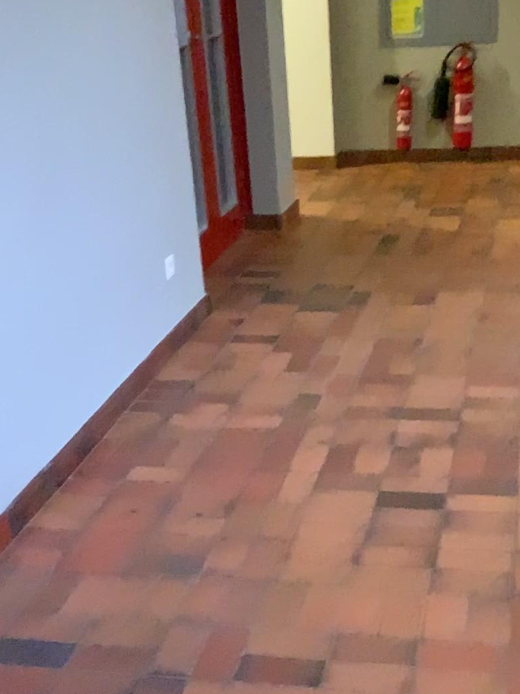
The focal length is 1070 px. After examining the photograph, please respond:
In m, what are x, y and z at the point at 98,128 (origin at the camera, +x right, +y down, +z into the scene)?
(-0.53, -0.71, 3.58)

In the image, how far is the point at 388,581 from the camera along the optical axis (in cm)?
265

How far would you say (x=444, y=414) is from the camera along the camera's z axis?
3551 mm

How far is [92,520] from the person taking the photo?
304 cm

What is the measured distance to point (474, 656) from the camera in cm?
234

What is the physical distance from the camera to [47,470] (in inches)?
130

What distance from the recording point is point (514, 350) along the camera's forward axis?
4.05 m

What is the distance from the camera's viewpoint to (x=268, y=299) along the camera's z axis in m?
4.82

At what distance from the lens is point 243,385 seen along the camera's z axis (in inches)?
155

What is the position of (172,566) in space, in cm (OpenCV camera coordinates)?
(-23, 58, 279)

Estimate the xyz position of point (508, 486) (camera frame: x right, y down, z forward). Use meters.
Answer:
(0.73, 0.40, 3.06)

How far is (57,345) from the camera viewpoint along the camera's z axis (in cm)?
332

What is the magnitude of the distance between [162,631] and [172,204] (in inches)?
84.0
